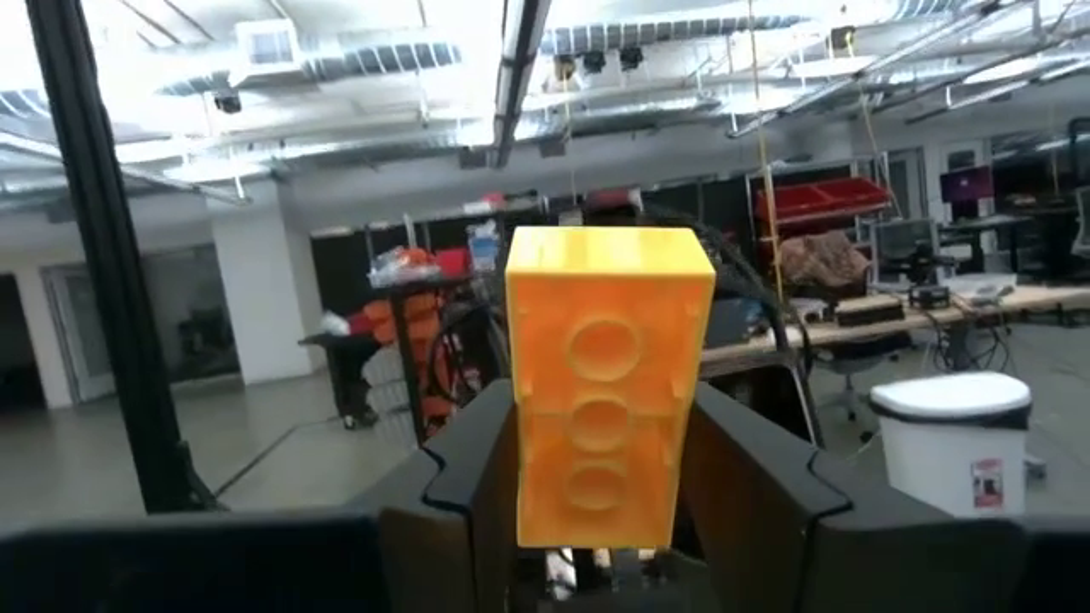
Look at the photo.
The width across the yellow block near (610, 286) works out to 3.0 centimeters.
The Euclidean distance from the white bin near (951, 416) to the yellow block near (610, 286) measures 210.3 centimeters.
